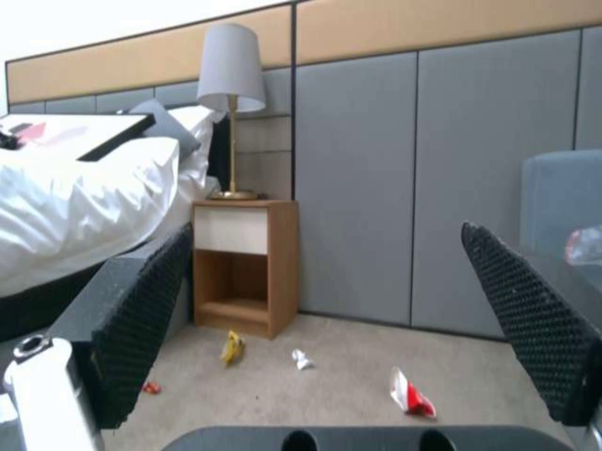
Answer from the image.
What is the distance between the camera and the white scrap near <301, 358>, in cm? 112.9
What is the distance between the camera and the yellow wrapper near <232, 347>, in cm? 114.7
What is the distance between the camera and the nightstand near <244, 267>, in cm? 163.2
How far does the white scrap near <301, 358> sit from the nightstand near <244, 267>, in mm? 625
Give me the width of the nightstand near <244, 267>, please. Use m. 0.503
